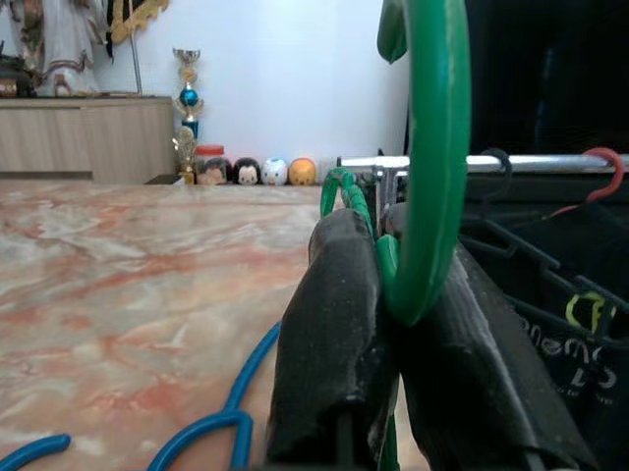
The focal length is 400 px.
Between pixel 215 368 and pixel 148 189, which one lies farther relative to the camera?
pixel 148 189

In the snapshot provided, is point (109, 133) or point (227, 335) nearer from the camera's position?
point (227, 335)

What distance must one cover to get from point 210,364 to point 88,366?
0.281 ft

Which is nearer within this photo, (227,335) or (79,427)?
(79,427)

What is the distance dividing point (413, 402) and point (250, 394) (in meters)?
0.209

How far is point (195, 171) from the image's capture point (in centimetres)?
139.5

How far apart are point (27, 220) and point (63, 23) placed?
85.4 cm

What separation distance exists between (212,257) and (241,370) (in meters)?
0.221

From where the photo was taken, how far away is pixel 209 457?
20.3cm

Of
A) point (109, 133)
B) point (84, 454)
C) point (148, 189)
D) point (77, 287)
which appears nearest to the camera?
point (84, 454)

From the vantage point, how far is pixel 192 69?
1.387 m

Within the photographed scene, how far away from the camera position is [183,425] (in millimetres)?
226

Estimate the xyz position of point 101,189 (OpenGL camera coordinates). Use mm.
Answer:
(-422, 72, -766)

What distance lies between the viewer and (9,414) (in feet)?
0.768

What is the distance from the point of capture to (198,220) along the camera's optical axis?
59.4 centimetres

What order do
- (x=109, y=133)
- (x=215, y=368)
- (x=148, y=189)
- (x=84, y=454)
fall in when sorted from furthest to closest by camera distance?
(x=109, y=133) > (x=148, y=189) > (x=215, y=368) > (x=84, y=454)

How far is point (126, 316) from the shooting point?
0.338 meters

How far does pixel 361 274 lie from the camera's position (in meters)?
0.063

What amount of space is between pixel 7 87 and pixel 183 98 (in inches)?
21.95

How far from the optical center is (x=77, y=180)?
0.949 meters

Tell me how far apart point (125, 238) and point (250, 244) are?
16.8 cm

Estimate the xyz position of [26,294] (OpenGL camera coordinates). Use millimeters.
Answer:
(-279, -66, -374)

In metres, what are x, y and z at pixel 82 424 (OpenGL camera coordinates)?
(-0.137, -0.115, -0.227)
